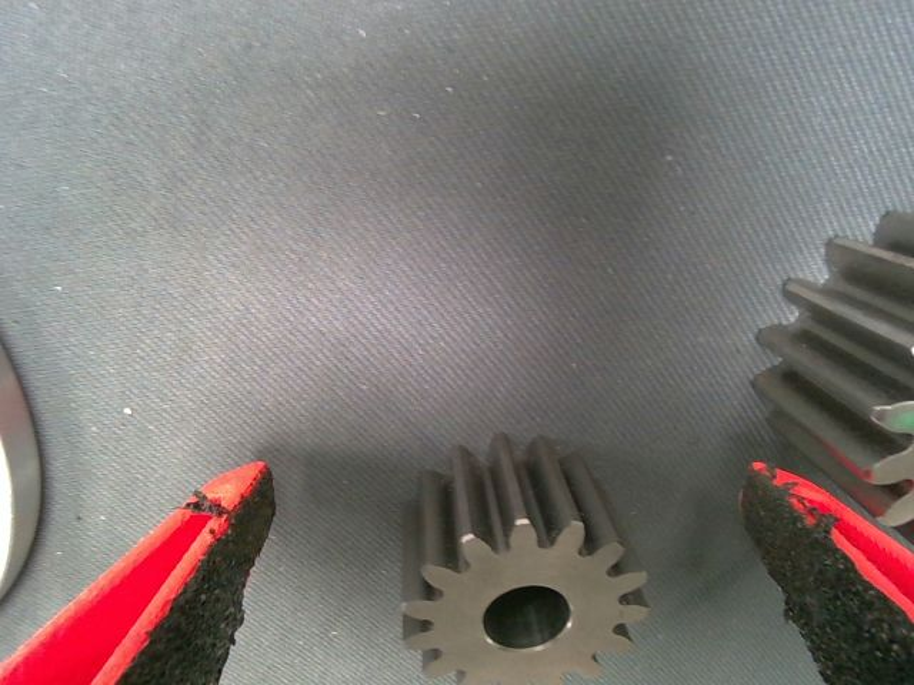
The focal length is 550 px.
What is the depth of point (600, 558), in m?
0.088
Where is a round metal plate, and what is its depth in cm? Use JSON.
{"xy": [20, 467], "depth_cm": 9.6}
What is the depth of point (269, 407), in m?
0.101
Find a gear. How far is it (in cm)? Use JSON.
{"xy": [560, 578], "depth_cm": 8.9}
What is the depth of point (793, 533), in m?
0.083
